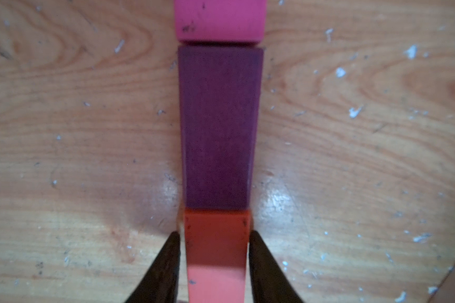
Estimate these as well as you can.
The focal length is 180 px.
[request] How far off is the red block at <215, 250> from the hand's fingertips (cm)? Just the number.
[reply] 1.6
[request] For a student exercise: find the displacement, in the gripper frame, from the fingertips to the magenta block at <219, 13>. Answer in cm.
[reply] 0.2 to the right; 9.7 up; 0.4 forward
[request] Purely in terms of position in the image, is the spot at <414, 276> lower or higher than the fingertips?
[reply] lower
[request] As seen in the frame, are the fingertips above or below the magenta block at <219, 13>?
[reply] below
